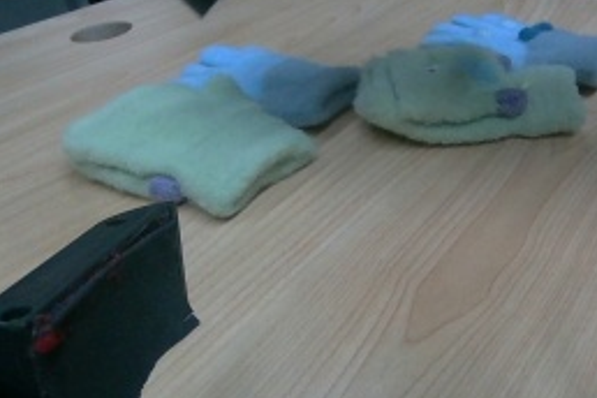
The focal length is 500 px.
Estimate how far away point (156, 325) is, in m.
0.08
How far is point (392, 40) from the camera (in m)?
0.36
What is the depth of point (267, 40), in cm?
38.0
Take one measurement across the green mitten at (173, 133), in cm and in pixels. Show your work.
True span: about 10.6 cm
Endpoints: (96, 113), (300, 167)
Span in pixels = sqrt((300 - 96)^2 + (167 - 113)^2) = 211 px
